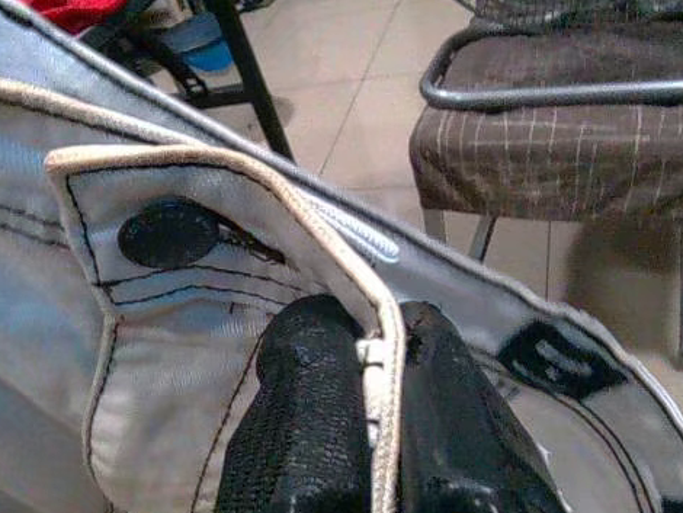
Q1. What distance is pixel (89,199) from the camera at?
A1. around 9.3 cm

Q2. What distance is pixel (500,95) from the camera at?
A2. around 75.6 cm

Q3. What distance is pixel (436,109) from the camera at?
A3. around 80.5 cm

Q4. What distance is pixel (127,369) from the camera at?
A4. around 11.7 cm

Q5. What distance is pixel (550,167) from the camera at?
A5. around 73.0 cm

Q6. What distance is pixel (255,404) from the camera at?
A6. around 6.8 cm

